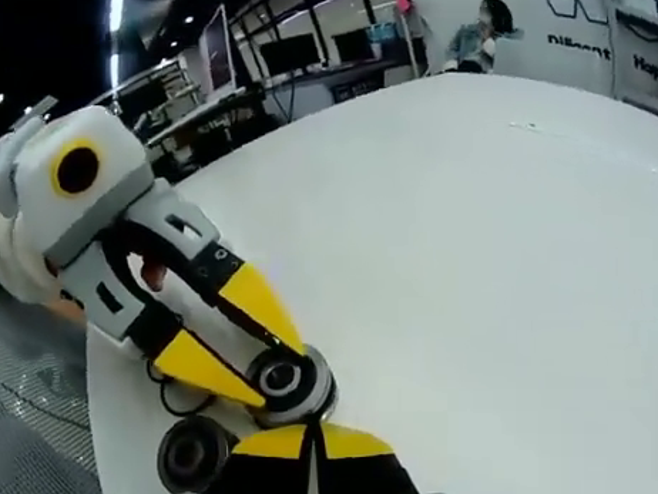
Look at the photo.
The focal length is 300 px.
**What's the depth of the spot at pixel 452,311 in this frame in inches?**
The depth of the spot at pixel 452,311 is 5.8 in.

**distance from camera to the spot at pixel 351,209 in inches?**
The range from the camera to the spot at pixel 351,209 is 10.1 in.

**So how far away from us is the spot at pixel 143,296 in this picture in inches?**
The spot at pixel 143,296 has a depth from the camera of 4.8 in.

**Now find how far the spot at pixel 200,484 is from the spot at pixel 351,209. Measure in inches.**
The distance separating the spot at pixel 351,209 and the spot at pixel 200,484 is roughly 8.8 in.

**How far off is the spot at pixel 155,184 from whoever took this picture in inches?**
The spot at pixel 155,184 lies at roughly 6.1 in from the camera.

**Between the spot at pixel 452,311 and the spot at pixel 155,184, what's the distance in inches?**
The real-world distance between the spot at pixel 452,311 and the spot at pixel 155,184 is approximately 7.1 in.

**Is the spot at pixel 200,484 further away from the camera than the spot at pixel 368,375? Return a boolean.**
False

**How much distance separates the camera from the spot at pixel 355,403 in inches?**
From the viewpoint of this photo, the spot at pixel 355,403 is 4.8 in away.

